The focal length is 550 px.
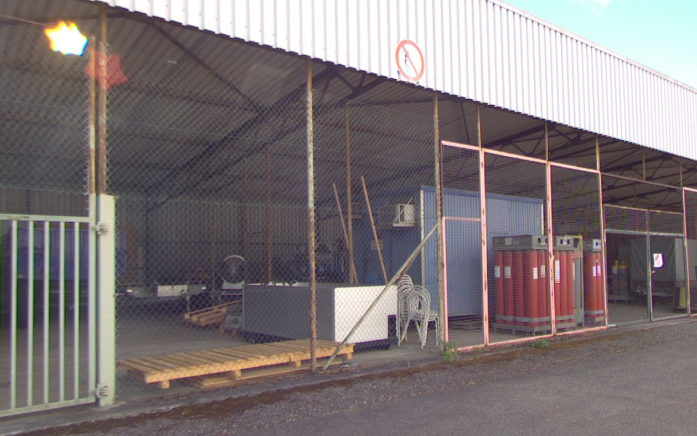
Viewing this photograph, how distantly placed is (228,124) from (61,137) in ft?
14.1

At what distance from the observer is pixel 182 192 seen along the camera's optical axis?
55.9 ft

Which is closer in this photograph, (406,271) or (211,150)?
(406,271)

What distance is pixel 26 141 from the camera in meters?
14.0

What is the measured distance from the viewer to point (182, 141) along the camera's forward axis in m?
15.2

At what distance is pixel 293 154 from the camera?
55.2ft

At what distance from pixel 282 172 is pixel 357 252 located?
25.7 feet

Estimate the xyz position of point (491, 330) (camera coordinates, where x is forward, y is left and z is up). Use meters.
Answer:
(11.07, -2.88, -2.18)

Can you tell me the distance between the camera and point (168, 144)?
15.5 meters

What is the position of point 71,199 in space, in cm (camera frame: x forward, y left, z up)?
(1810, 926, 59)

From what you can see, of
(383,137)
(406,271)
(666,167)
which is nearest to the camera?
(406,271)

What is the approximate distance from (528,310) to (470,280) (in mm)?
1581

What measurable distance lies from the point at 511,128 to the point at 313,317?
11624 mm

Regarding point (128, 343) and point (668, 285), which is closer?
point (128, 343)

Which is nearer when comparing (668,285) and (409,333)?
(409,333)

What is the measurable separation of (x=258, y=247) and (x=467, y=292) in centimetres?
1244

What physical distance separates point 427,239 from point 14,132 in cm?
1083

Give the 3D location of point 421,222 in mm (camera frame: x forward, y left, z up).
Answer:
(10829, -1427, -97)

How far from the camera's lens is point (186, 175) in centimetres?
1882

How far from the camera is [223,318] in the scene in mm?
11702

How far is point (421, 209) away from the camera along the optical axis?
10898mm

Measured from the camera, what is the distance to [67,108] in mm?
12396

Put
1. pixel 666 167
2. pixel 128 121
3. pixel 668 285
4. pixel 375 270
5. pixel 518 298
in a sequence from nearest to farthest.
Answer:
1. pixel 518 298
2. pixel 375 270
3. pixel 128 121
4. pixel 668 285
5. pixel 666 167
